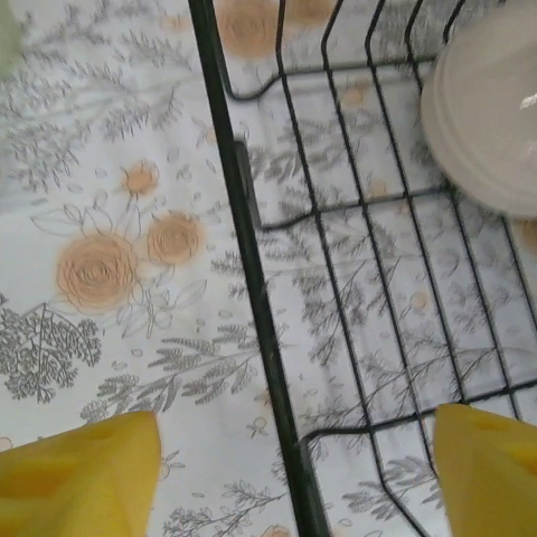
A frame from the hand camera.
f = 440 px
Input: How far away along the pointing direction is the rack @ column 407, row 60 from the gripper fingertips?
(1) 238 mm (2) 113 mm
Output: (1)
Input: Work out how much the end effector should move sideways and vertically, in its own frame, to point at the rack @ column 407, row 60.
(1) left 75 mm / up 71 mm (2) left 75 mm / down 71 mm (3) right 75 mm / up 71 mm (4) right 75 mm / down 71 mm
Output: (3)
